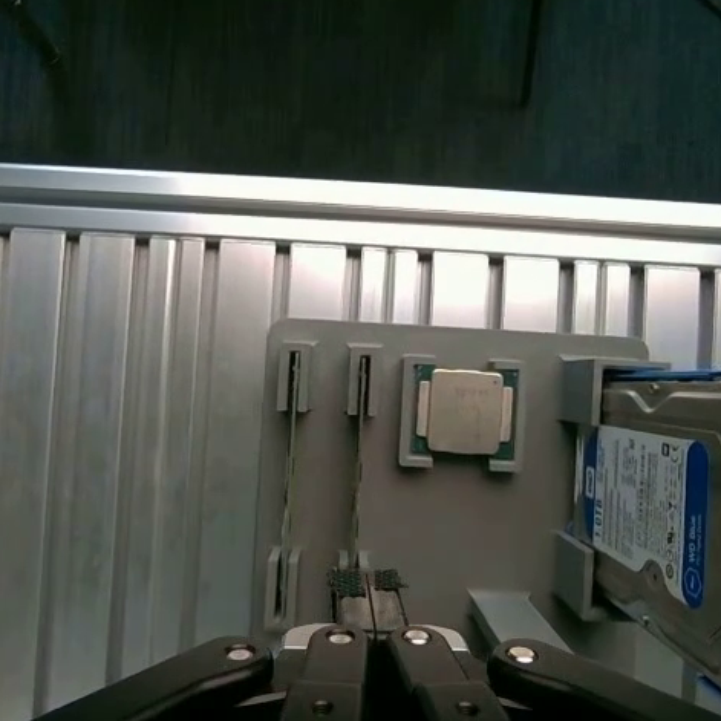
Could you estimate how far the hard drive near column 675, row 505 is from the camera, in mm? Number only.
225
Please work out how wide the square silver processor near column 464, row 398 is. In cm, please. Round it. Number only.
4
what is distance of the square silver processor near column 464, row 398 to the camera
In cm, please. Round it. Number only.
31
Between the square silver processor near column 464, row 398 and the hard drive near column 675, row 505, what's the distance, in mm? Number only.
112
